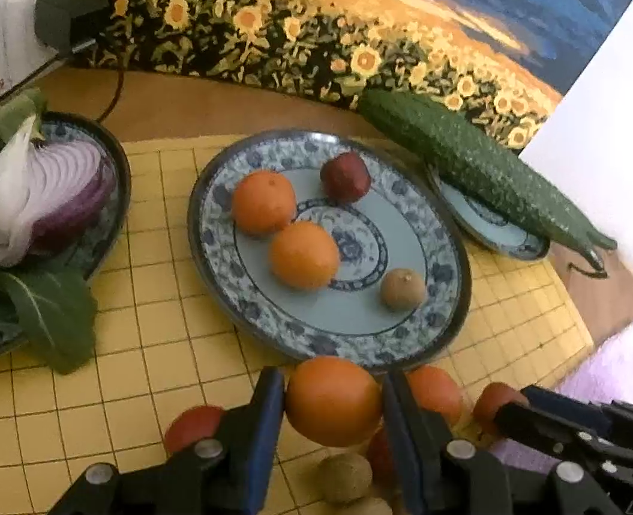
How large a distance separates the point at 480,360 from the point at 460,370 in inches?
0.81

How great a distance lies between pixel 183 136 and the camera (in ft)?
0.81

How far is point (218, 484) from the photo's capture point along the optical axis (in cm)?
6.7

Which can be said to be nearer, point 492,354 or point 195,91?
point 492,354

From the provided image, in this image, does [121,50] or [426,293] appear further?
[121,50]

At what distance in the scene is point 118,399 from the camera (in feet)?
0.45

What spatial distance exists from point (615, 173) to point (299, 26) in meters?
0.40

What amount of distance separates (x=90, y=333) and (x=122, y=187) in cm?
8.1

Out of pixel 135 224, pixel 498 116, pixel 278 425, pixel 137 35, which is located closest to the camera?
pixel 278 425

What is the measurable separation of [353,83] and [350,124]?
4.0cm

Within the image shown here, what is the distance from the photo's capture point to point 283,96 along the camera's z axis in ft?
1.04

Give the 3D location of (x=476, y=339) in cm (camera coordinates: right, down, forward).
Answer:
(10.4, 5.2, 22.0)

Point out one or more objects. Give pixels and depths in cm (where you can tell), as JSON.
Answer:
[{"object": "red fruit", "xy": [380, 454]}, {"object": "plate", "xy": [225, 283], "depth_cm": 17.3}]

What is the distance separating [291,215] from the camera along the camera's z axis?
0.632ft

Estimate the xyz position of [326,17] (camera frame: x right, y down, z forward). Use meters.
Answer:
(0.007, -0.203, 0.261)

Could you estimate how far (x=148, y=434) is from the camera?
13.2 cm

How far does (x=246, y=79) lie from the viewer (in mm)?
306

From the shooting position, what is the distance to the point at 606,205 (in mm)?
373
